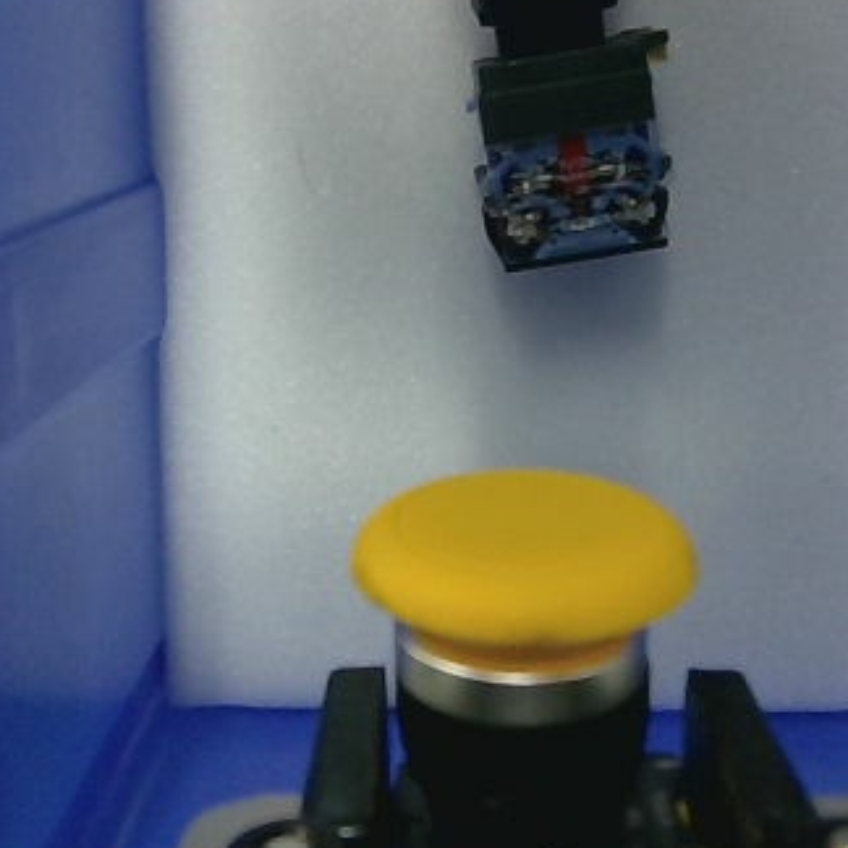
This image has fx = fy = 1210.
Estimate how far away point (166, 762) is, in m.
0.266
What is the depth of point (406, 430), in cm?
27.2
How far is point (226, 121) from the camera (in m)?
0.258
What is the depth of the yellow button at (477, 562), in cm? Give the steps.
Actual size ≈ 3.9 cm
Edge pixels: (354, 562), (694, 562)
Apparent size = 694 - 354 = 340 px
Distance from the camera = focal length × actual size / apparent size = 1210 × 3.9 / 340 = 13.9 cm
